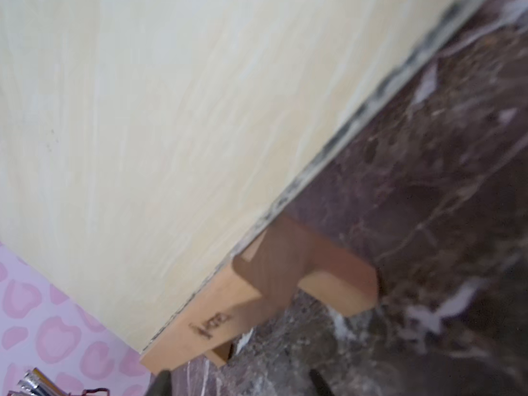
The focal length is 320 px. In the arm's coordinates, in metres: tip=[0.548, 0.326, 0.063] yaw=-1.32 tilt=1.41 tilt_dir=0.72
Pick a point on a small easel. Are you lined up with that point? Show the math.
Small easel: at (236, 292)
Where the gripper would land, going straight down: (385, 362)
Error right in the picture ≈ 0.012 m (as if seen from straight overhead; perspective puts the point's pixel left of the landing spot)
Error up in the picture ≈ 0.012 m
Picture right, in the arm's axes = (cos(yaw), sin(yaw)) = (cos(-1.32), sin(-1.32)) = (0.248, -0.969)
Picture up, in the arm's axes = (-sin(yaw), cos(yaw)) = (0.969, 0.248)
Move = error right × picture right + error up × picture up = 0.012 × (0.248, -0.969) + 0.012 × (0.969, 0.248) = (0.015, -0.009) m
Target = tip + move = (0.548, 0.326) + (0.015, -0.009) = (0.563, 0.317) m
Length of the move = √(0.015² + (-0.009)²) = 0.017 m
Lined up (within 0.02 m)? 0.017 < 0.02, so yes
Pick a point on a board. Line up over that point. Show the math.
Board: at (111, 52)
Where the gripper would land, going straight down: (385, 362)
Error right in the picture ≈ 0.040 m (as if seen from straight overhead; perspective puts the point's pixel left of the landing spot)
Error up in the picture ≈ 0.057 m
Picture right, in the arm's axes = (cos(yaw), sin(yaw)) = (cos(-1.32), sin(-1.32)) = (0.248, -0.969)
Picture up, in the arm's axes = (-sin(yaw), cos(yaw)) = (0.969, 0.248)
Move = error right × picture right + error up × picture up = 0.040 × (0.248, -0.969) + 0.057 × (0.969, 0.248) = (0.065, -0.025) m
Target = tip + move = (0.548, 0.326) + (0.065, -0.025) = (0.613, 0.301) m
Length of the move = √(0.065² + (-0.025)²) = 0.070 m
Lined up already (within 0.02 m)? 0.070 ≥ 0.02, so no
